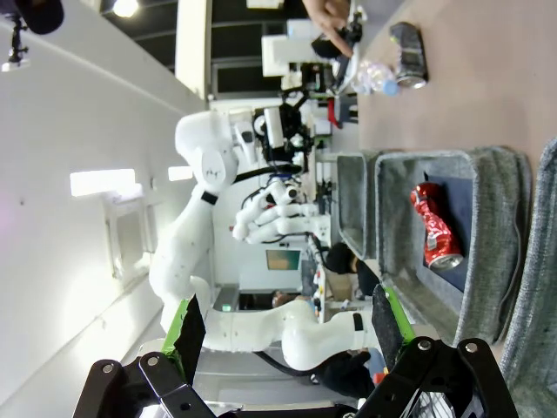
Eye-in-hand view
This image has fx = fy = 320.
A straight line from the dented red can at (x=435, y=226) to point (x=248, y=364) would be 4.5 m long.
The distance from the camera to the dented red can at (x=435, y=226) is 0.4 m.
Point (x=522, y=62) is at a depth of 0.2 m.
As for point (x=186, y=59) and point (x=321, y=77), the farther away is point (x=186, y=59).
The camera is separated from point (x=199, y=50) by 5.0 m.
